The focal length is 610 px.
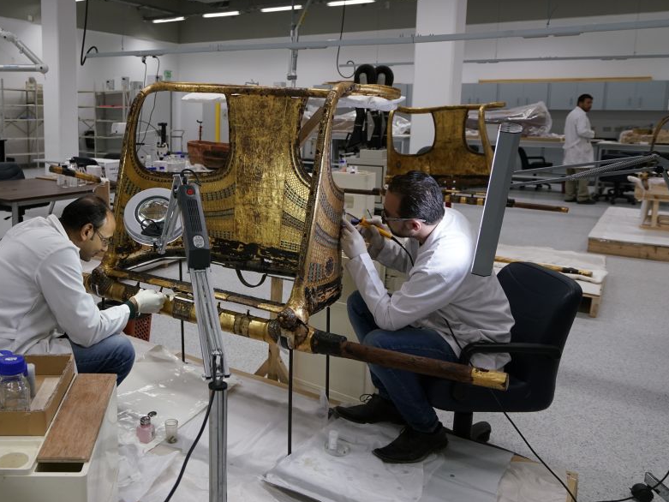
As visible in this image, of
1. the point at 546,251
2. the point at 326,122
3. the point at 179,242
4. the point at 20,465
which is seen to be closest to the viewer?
the point at 20,465

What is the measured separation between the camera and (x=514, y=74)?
11915 millimetres

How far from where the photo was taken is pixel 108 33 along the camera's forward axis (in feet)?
46.2

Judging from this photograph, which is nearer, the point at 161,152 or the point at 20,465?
the point at 20,465

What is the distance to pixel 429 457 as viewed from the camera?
2.30 metres

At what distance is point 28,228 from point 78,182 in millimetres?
3714

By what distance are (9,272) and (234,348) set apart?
1888 millimetres

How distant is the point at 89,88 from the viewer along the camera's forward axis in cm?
1397

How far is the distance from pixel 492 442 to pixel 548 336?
2.74ft

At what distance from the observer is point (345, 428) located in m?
2.48

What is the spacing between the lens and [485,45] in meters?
12.2

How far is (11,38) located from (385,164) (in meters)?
3.20

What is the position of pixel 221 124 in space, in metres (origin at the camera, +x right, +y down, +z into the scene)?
(-2.33, -2.60, 12.29)

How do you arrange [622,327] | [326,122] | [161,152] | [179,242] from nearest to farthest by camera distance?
[326,122] → [179,242] → [622,327] → [161,152]

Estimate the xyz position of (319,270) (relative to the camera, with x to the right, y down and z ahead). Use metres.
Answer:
(-0.05, 0.06, 2.01)

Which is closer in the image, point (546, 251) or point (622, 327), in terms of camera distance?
point (622, 327)

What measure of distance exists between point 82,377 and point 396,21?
41.7 feet

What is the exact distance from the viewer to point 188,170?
152 cm

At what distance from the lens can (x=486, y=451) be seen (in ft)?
7.79

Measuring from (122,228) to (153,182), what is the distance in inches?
8.4

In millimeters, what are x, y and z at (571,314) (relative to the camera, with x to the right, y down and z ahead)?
(784, 211, 2090)

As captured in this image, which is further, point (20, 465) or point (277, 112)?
point (277, 112)

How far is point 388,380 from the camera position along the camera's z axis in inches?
86.4
